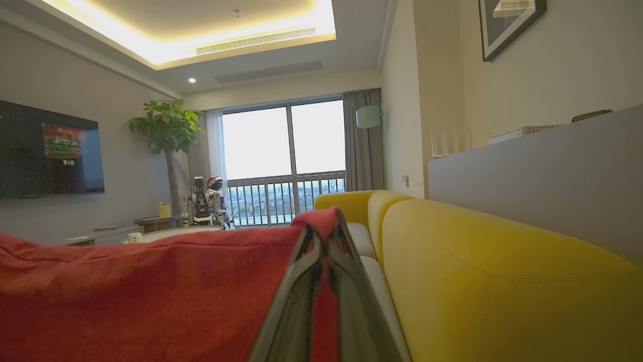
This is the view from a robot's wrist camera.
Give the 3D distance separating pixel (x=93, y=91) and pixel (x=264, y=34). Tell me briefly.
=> Around 1.90 m.
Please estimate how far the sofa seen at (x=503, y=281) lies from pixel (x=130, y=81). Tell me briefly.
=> approx 3.99 m
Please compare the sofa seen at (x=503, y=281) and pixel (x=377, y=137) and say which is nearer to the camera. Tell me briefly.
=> Should be the sofa seen at (x=503, y=281).
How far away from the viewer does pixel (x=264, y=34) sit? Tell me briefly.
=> It's 2.79 m away.
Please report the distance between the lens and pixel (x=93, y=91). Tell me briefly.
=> 2.46 m from the camera.
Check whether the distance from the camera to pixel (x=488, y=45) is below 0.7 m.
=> No.
